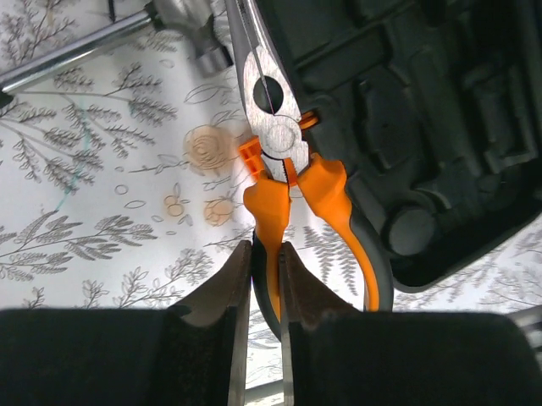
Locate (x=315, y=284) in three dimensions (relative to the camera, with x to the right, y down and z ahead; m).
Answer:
(0.012, 0.022, 0.095)

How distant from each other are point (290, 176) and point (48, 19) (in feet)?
0.48

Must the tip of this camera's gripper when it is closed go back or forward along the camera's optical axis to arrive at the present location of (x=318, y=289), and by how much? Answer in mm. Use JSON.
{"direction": "back", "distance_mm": 59}

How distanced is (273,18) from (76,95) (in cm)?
10.8

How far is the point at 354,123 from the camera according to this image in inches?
7.62

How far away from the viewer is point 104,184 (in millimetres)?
184

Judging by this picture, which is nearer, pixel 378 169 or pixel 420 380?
pixel 420 380

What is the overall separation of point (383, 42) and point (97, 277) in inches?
8.70

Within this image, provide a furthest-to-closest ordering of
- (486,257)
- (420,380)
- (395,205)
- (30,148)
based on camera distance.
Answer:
1. (486,257)
2. (395,205)
3. (30,148)
4. (420,380)

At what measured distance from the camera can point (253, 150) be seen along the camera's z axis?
191 millimetres

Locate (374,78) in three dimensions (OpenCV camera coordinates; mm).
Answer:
(61, -77, 196)

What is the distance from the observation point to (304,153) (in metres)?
0.12

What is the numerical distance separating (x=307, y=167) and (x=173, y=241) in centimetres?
11.6

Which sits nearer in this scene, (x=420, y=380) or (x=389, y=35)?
(x=420, y=380)

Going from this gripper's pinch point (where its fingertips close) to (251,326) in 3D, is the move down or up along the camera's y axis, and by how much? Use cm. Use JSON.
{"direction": "down", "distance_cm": 6.6}

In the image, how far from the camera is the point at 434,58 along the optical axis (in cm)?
20.5

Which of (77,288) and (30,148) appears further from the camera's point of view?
(77,288)

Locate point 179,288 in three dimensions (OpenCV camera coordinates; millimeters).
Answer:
(-60, 52, 211)

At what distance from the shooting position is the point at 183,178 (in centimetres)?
19.4

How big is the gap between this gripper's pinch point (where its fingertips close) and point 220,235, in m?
0.07

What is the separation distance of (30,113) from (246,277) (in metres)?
0.15

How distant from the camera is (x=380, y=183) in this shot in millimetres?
212

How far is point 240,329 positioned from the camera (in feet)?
0.28

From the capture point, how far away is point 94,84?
17.0cm

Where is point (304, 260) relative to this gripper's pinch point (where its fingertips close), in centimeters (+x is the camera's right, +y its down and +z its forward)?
(2.6, 1.8, 7.9)

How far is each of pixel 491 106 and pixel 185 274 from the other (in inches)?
8.72

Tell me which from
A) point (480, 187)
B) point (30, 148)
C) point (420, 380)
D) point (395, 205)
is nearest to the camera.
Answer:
point (420, 380)
